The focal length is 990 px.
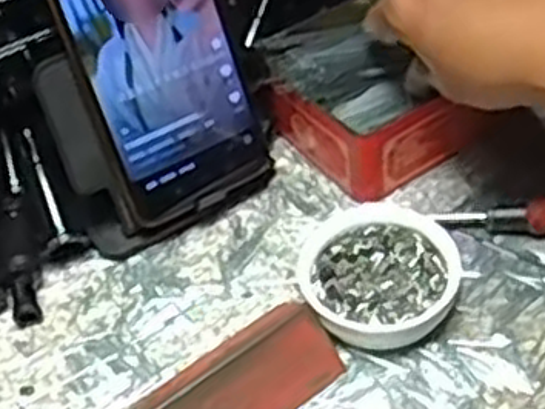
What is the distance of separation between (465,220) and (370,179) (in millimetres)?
53

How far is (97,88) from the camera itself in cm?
46.9

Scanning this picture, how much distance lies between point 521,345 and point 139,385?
174 millimetres

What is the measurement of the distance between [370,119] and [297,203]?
2.33 inches

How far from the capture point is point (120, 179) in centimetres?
48.6

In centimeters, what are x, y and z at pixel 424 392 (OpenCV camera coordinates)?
(6.7, 8.3, 43.5)

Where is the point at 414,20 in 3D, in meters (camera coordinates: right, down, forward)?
(0.065, -0.085, 0.452)

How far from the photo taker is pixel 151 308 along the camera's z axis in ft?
1.59

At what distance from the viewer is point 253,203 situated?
20.88 inches

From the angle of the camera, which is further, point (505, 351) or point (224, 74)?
point (224, 74)

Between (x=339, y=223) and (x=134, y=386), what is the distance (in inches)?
4.76

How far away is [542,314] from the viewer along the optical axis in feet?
1.51

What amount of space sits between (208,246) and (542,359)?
175 millimetres

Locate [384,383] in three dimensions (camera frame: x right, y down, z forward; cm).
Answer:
(5.0, 8.0, 44.1)

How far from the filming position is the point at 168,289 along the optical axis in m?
0.49

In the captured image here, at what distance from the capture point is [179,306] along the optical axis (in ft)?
1.59

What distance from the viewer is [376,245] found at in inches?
18.77

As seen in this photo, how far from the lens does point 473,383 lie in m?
0.44

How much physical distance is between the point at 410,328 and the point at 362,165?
10.1 cm

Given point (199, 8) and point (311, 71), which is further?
point (311, 71)
